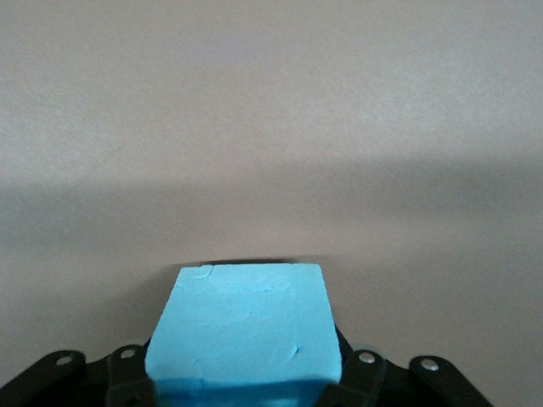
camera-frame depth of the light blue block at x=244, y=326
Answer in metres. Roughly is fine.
Around 0.11 metres.
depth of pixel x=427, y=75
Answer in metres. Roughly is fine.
Around 0.16 metres.
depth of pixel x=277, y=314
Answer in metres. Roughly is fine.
Around 0.12 metres.
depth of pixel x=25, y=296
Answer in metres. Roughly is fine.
Around 0.15 metres.
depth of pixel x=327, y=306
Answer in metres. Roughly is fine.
Around 0.12 metres.
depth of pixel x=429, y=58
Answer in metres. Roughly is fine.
Around 0.15 metres.
